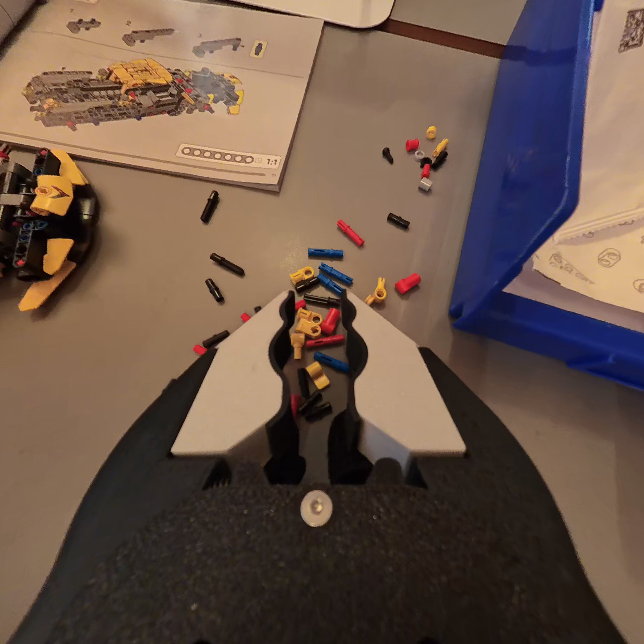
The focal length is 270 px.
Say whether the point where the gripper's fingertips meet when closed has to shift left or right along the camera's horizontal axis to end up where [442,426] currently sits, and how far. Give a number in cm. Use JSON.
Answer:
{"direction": "right", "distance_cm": 3.1}

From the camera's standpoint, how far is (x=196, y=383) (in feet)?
0.26

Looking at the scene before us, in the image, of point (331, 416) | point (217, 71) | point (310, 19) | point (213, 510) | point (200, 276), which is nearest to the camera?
point (213, 510)

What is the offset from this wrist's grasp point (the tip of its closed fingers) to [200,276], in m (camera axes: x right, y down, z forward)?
(-0.080, -0.015, 0.027)

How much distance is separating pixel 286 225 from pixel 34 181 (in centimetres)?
15.5

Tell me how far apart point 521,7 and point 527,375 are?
14.35 inches

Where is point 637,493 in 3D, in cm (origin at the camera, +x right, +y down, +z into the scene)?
(17.3, 9.4, 14.8)

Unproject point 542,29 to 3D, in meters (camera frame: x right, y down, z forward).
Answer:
(0.123, -0.163, 0.150)

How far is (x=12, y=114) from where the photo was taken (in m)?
0.21

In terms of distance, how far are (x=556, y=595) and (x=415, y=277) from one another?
0.15 meters

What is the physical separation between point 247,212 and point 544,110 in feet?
0.55

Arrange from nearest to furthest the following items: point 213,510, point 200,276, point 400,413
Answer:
point 213,510 < point 400,413 < point 200,276

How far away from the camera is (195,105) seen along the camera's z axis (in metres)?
0.22

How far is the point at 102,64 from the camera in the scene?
8.90 inches

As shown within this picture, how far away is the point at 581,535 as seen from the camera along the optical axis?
0.465 feet

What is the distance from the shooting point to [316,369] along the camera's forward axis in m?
0.16

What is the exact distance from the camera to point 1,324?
166 mm

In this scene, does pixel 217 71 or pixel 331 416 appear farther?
pixel 217 71

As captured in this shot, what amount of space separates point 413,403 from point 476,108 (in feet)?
0.90

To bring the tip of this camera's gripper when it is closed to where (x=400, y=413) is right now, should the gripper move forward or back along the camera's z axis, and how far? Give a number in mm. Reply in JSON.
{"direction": "back", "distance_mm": 81}

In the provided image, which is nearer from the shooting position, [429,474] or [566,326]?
[429,474]

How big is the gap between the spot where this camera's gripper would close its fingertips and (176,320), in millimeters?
93

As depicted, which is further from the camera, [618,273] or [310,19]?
[310,19]

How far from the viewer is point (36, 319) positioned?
0.17 metres

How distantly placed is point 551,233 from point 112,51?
355mm

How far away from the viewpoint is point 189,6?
9.91 inches

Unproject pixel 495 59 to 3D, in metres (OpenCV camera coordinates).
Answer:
(0.157, -0.239, 0.246)
